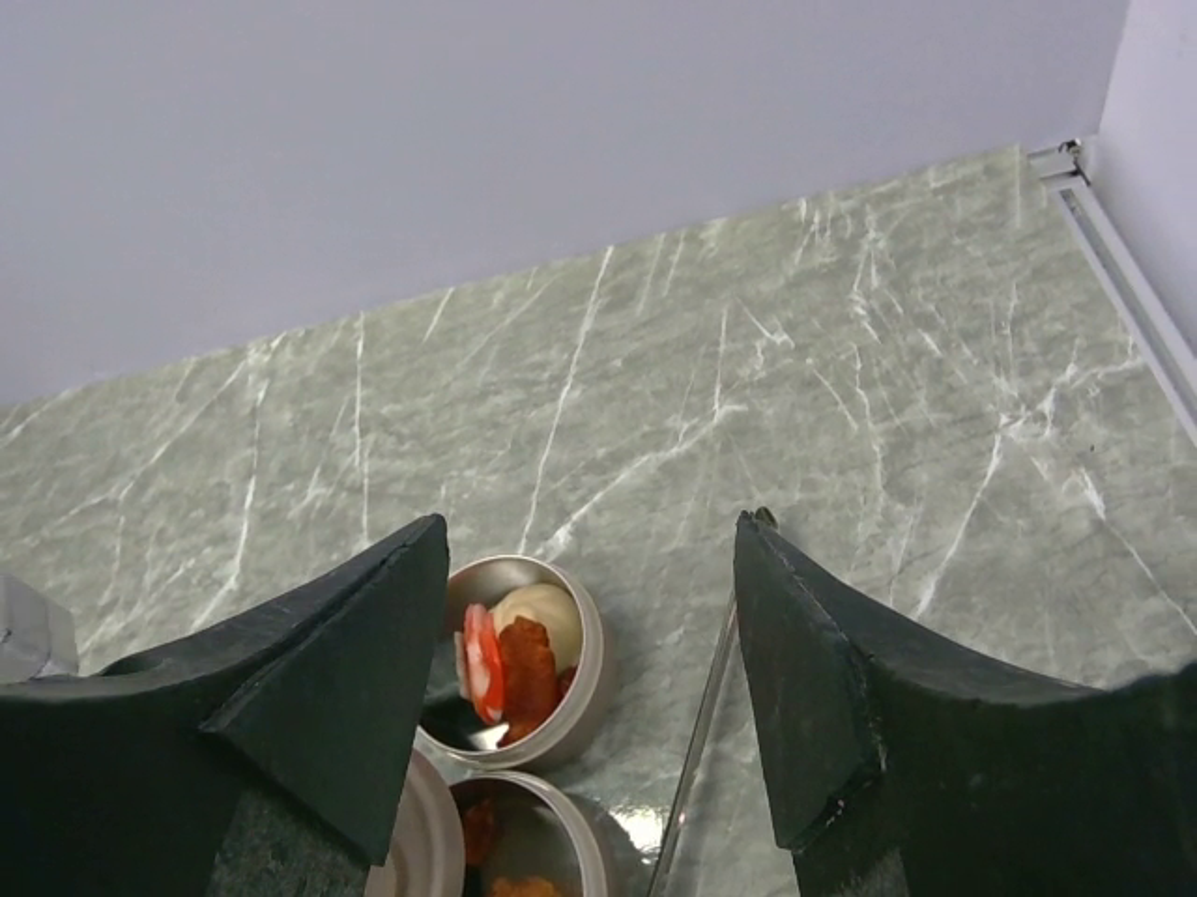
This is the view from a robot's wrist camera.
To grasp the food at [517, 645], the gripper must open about 6.8 centimetres.
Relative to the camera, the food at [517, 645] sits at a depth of 38.6 centimetres.
